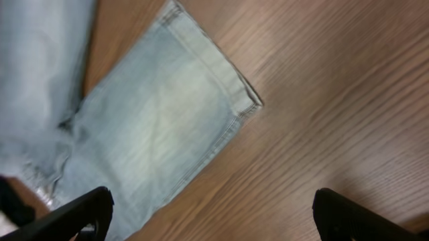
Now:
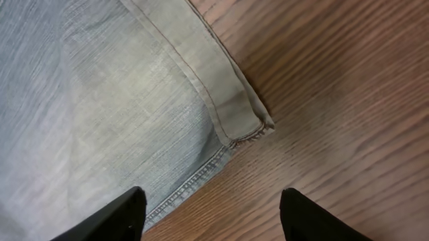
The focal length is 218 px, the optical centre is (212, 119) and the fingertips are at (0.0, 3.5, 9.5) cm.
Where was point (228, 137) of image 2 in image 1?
[236, 110]
